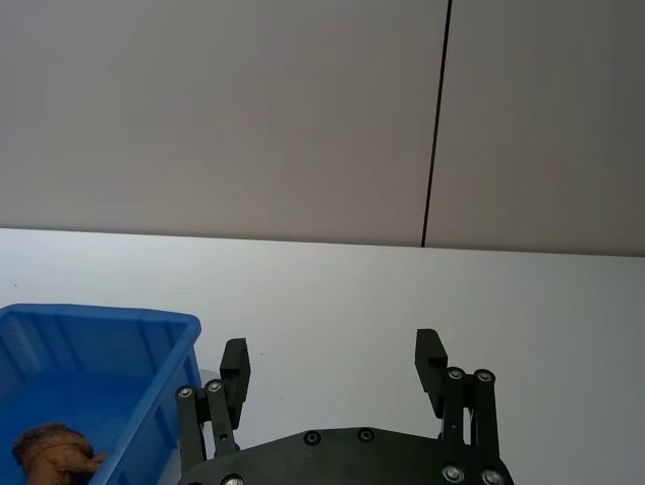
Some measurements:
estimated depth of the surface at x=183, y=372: 12.2 inches
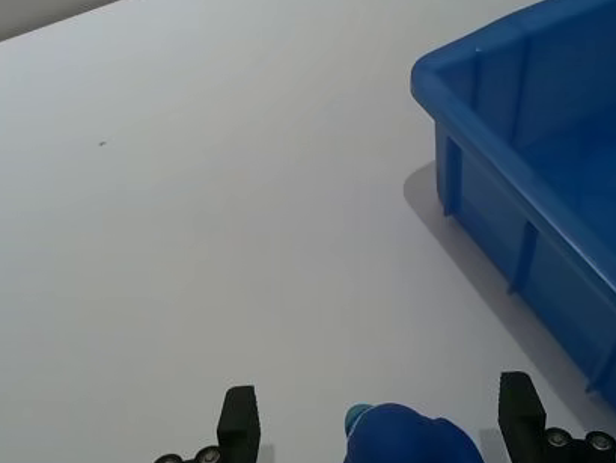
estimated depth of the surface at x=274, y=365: 9.1 inches
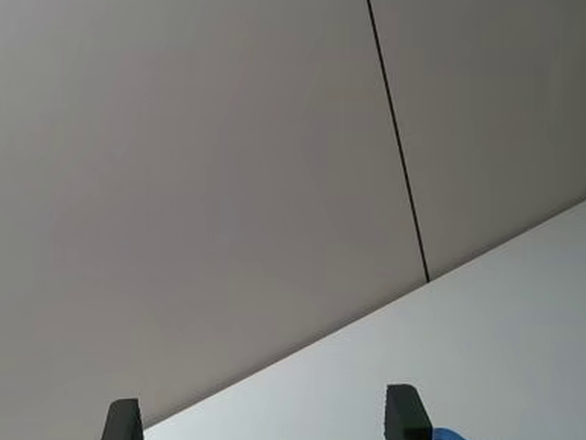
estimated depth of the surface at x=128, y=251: 21.1 inches
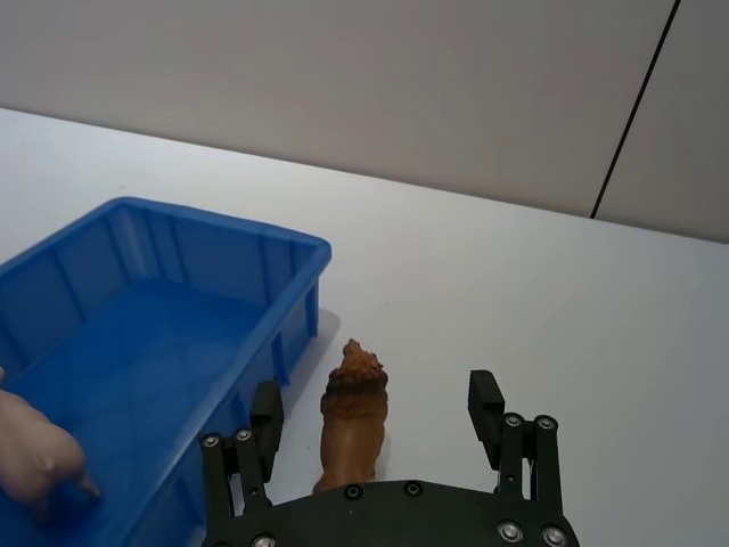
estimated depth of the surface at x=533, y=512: 4.1 inches
